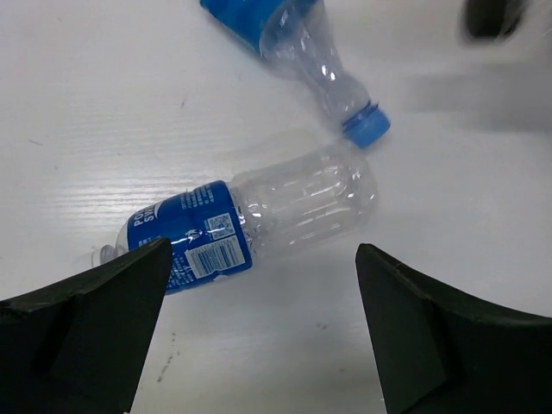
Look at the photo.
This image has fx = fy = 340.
Prompt: Between the spot at pixel <516, 220> and the spot at pixel <363, 217>, what's the distance?
(1) 2.0 in
(2) 9.0 in
(3) 3.3 in
(4) 5.5 in
Response: 4

Prompt: Between the spot at pixel <473, 234> and the spot at pixel <72, 21>, what's the distance?
(1) 14.6 in
(2) 30.1 in
Response: 1

Prompt: Between the spot at pixel <405, 136> and the spot at pixel <259, 141>, what's the distance?
(1) 4.9 in
(2) 1.0 in
(3) 10.8 in
(4) 2.2 in
Response: 1

Prompt: Range to the spot at pixel <473, 234>?
(1) 4.5 in
(2) 11.4 in
(3) 7.1 in
(4) 2.8 in
Response: 2

Prompt: What's the front-to-back distance from the spot at pixel <419, 393> to the spot at pixel <405, 136>, relative to the camera?
(1) 4.9 in
(2) 13.1 in
(3) 3.0 in
(4) 8.0 in
Response: 4

Prompt: What's the distance to the spot at pixel <516, 220> from the camera position?
(1) 4.5 in
(2) 18.6 in
(3) 11.6 in
(4) 7.2 in
Response: 3

